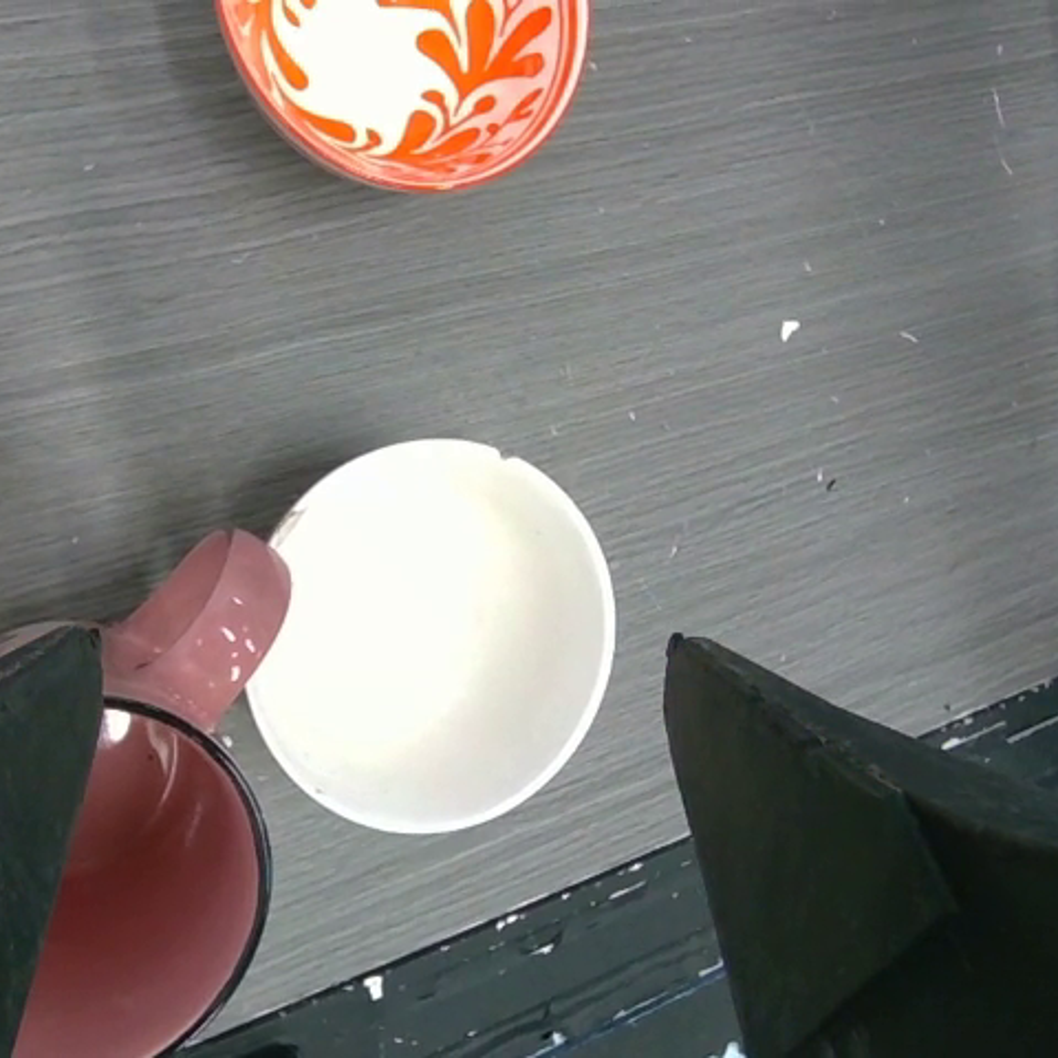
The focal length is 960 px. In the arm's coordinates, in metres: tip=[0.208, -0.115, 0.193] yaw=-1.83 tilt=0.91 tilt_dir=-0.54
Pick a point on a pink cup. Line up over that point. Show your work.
Pink cup: at (159, 913)
Spot straight below the gripper: (280, 611)
Error right in the picture ≈ -0.023 m
Error up in the picture ≈ -0.080 m
Picture right, in the arm's axes = (cos(yaw), sin(yaw)) = (cos(-1.83), sin(-1.83)) = (-0.256, -0.967)
Picture up, in the arm's axes = (-sin(yaw), cos(yaw)) = (0.967, -0.256)
Move = error right * picture right + error up * picture up = -0.023 * (-0.256, -0.967) + (-0.080) * (0.967, -0.256) = (-0.071, 0.043) m
Target = tip + move = (0.208, -0.115) + (-0.071, 0.043) = (0.137, -0.072) m
Distance to move = sqrt((-0.071)^2 + 0.043^2) = 0.083 m
Lined up to begin with (within 0.02 m)? 0.083 >= 0.02, so no
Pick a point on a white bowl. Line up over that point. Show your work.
White bowl: at (426, 693)
Spot straight below the gripper: (280, 611)
Error right in the picture ≈ 0.069 m
Error up in the picture ≈ -0.038 m
Picture right, in the arm's axes = (cos(yaw), sin(yaw)) = (cos(-1.83), sin(-1.83)) = (-0.256, -0.967)
Picture up, in the arm's axes = (-sin(yaw), cos(yaw)) = (0.967, -0.256)
Move = error right * picture right + error up * picture up = 0.069 * (-0.256, -0.967) + (-0.038) * (0.967, -0.256) = (-0.054, -0.057) m
Target = tip + move = (0.208, -0.115) + (-0.054, -0.057) = (0.154, -0.172) m
Distance to move = sqrt((-0.054)^2 + (-0.057)^2) = 0.079 m
Lined up to begin with (within 0.02 m)? 0.079 >= 0.02, so no
